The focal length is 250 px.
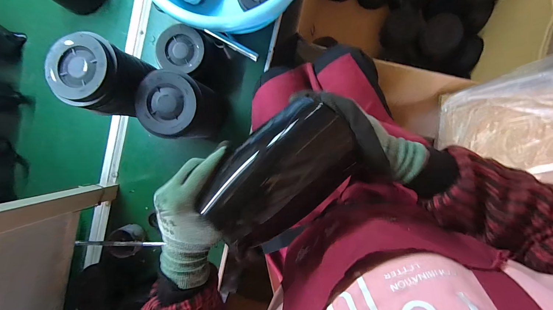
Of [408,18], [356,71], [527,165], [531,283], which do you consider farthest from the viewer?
[408,18]

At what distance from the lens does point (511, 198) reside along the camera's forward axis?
0.275 meters

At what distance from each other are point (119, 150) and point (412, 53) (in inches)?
41.18

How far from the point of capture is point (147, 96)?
429mm

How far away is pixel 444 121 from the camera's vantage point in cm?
64.7

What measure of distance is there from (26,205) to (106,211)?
0.213m

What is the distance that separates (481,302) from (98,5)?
83.8cm

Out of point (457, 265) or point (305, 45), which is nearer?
point (457, 265)

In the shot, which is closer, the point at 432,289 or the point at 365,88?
the point at 432,289

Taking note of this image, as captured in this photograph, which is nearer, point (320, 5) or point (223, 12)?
point (223, 12)

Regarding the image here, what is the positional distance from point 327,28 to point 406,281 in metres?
0.911

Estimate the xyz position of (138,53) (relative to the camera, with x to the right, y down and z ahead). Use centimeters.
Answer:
(-33.5, -24.6, 59.5)

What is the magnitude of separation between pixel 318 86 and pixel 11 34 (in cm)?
69.1

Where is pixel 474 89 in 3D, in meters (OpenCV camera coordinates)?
(0.483, -0.160, 0.597)

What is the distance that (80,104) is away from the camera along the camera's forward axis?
15.56 inches

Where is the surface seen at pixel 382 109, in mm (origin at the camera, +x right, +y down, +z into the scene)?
(216, -93, 499)

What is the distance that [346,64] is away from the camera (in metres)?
0.489

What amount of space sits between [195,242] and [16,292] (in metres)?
0.421

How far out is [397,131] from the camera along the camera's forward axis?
1.655 ft

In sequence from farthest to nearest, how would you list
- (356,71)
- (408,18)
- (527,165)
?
(408,18)
(527,165)
(356,71)

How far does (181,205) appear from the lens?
10.26 inches

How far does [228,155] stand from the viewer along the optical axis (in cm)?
29.6

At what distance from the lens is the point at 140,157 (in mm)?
644
